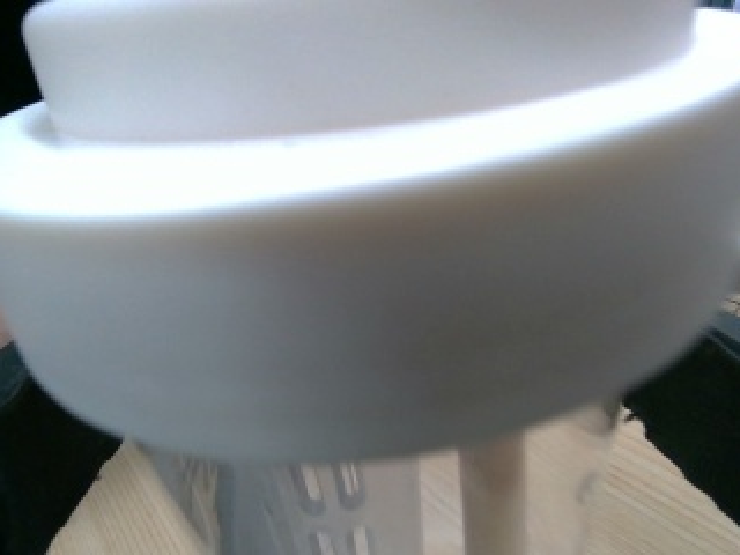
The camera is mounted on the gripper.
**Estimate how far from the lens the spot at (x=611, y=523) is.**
179 millimeters

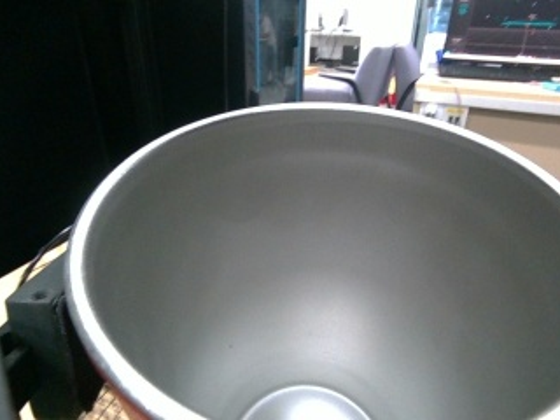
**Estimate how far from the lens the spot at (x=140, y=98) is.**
1455 millimeters

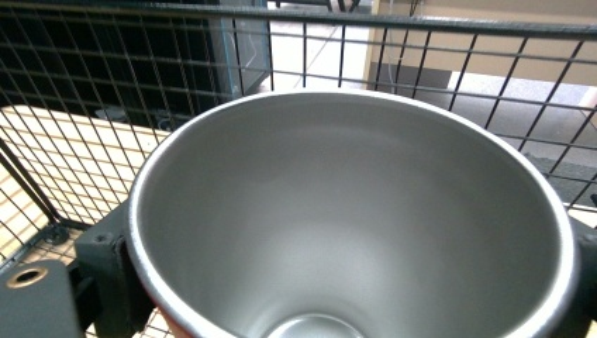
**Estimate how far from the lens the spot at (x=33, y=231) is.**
239 millimeters

